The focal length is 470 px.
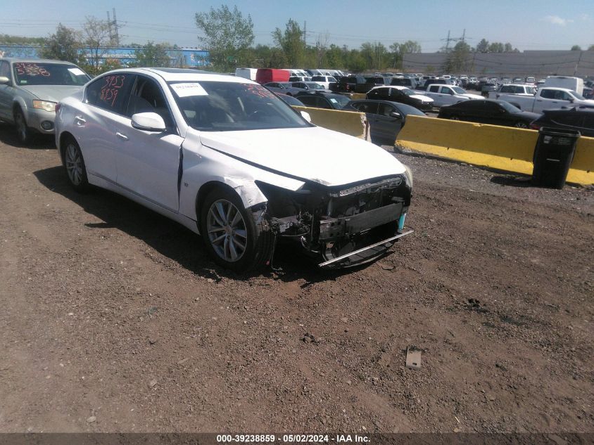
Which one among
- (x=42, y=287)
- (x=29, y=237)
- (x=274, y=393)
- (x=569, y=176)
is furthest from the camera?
(x=569, y=176)

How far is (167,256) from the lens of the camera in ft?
15.4

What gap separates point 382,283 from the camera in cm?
434

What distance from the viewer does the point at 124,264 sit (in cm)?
446

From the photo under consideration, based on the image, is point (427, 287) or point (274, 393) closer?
point (274, 393)

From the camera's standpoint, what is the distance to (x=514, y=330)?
3624 millimetres

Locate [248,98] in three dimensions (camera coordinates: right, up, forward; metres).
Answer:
(-0.54, 1.39, 5.28)

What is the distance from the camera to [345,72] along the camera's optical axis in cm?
7882

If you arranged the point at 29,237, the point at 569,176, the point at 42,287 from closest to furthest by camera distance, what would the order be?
1. the point at 42,287
2. the point at 29,237
3. the point at 569,176

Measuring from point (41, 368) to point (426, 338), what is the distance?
8.63 feet

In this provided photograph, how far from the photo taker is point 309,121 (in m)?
5.77

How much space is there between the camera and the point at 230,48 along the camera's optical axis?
50244 millimetres

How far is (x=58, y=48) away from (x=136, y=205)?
1004 inches

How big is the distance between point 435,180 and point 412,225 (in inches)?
111

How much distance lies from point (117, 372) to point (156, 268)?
152cm

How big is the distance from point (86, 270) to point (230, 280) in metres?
1.35

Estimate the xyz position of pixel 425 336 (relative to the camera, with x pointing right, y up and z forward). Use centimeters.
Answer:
(96, -85, 352)

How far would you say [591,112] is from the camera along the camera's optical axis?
11.7 meters

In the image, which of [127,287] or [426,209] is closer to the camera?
[127,287]

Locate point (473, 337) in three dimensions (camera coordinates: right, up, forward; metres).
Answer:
(1.32, -0.86, 3.52)

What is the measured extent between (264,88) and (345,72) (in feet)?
253

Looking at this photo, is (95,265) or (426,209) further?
(426,209)

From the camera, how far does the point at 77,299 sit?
381 cm
